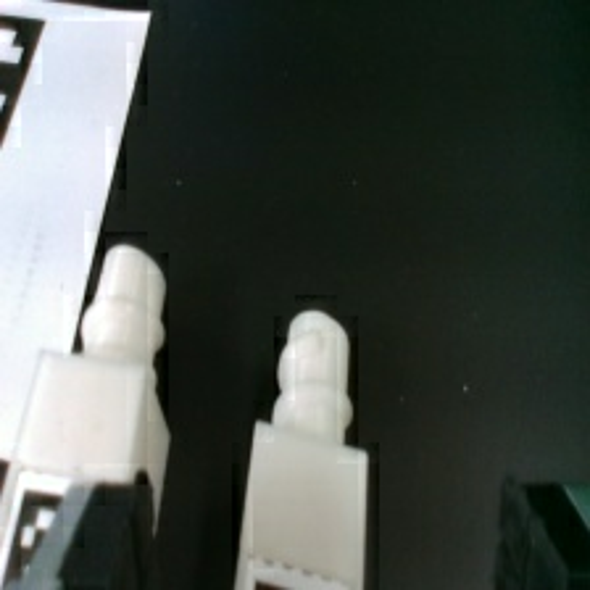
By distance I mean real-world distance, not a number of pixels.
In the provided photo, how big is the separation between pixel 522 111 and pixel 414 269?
0.262ft

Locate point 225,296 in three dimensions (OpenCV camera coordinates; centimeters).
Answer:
(-2.8, 0.1, 15.9)

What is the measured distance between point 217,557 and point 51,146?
12.4cm

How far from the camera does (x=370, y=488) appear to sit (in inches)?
5.45

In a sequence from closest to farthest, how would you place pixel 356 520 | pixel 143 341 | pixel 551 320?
pixel 356 520, pixel 143 341, pixel 551 320

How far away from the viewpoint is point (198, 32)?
0.672 ft

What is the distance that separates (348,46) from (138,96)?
0.101m

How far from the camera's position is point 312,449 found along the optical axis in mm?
109

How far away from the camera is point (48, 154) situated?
0.579ft

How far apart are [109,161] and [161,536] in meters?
0.095

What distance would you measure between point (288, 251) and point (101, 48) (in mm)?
110

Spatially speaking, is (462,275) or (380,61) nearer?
(462,275)

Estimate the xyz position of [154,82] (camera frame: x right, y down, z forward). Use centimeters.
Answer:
(-6.7, -5.4, 19.3)

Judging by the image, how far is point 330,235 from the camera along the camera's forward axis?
17.0cm

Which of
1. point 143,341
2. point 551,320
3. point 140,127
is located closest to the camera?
point 143,341

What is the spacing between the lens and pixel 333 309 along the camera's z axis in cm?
15.9

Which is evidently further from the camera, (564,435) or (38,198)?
(38,198)

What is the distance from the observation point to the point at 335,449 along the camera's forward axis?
0.360 ft

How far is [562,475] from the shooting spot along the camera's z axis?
0.469 feet

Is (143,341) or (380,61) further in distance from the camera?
(380,61)

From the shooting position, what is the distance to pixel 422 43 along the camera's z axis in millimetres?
210

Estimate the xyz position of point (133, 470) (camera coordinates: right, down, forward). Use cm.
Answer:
(-4.3, 2.6, 10.9)

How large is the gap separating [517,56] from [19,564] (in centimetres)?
23.3
